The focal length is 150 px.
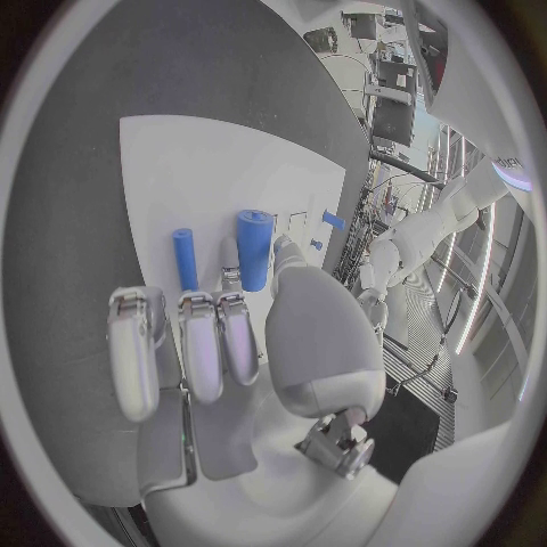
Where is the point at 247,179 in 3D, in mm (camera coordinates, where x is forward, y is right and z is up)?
(130, -19, 68)

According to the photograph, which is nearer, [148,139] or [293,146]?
[148,139]

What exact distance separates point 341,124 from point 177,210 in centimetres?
31.5

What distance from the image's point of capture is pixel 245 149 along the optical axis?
4.58 inches

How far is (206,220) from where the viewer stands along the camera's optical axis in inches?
4.58

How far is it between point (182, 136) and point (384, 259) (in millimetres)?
427

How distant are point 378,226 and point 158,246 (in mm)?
1233

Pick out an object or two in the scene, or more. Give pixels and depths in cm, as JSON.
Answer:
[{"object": "thinner blue cylinder", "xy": [182, 258], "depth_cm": 9.8}, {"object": "large blue cylinder", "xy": [254, 246], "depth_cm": 13.0}]

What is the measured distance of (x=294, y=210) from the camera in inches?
7.96

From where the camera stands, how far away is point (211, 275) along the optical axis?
0.140m

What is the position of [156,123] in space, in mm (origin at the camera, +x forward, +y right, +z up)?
(61, -68, 73)

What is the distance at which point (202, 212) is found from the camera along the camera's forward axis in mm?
111

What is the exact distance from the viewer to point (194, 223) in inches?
4.29

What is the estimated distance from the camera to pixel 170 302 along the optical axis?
115mm

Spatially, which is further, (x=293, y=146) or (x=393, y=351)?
(x=393, y=351)

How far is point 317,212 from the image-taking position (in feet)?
0.848

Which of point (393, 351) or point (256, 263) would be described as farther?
point (393, 351)

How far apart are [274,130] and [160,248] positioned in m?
0.137
